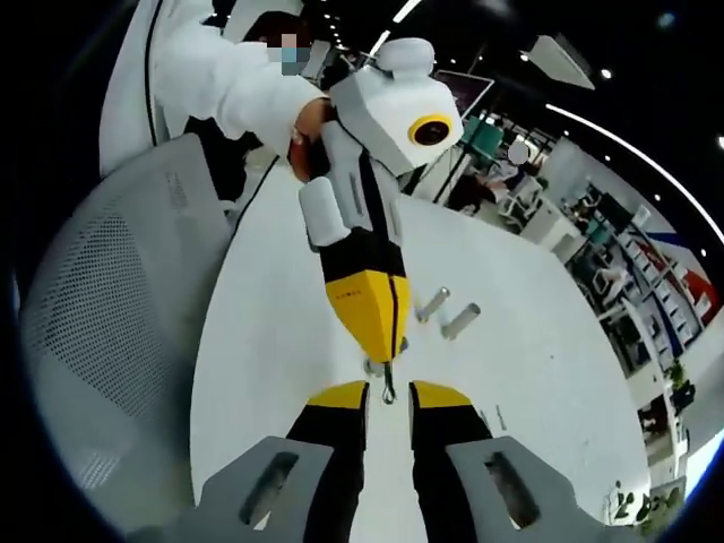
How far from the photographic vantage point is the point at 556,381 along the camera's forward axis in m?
0.34

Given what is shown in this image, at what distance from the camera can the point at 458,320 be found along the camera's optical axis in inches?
11.94

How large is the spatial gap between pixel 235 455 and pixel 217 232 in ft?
0.91

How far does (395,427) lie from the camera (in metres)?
0.21

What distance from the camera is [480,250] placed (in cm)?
56.2

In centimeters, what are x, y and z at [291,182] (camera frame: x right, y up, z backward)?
(-18.0, 20.2, -46.4)

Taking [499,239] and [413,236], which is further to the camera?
[499,239]

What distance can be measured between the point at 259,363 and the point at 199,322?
3.88 inches

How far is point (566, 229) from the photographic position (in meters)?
2.58

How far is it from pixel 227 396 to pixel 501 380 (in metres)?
0.35

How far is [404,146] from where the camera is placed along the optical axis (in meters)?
0.14

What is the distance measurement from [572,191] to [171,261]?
241.46 inches

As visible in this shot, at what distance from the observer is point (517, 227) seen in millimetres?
3087

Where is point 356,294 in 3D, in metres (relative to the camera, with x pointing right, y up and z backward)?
(-0.009, -0.008, -0.111)

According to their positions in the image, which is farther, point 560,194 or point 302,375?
point 560,194

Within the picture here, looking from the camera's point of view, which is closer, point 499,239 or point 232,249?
point 232,249

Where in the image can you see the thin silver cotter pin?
[387,384]

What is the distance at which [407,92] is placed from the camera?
100mm
